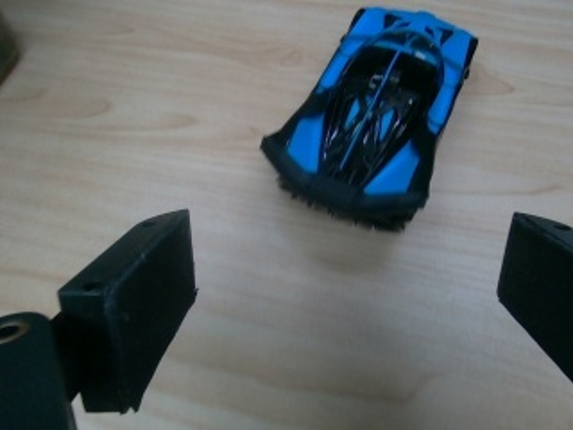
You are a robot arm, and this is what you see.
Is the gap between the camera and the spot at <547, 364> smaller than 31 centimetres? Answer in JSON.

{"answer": true}

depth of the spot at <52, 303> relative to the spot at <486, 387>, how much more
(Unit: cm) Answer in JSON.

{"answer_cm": 2.7}

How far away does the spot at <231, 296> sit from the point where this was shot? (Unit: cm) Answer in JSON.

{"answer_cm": 15.9}

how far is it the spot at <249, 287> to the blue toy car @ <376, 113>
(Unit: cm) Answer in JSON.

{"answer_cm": 9.0}

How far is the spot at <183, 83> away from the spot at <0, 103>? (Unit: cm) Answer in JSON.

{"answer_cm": 10.1}

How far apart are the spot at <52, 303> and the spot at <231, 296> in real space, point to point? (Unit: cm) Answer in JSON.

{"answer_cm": 7.3}

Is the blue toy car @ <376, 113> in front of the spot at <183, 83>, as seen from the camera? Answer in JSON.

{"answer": true}

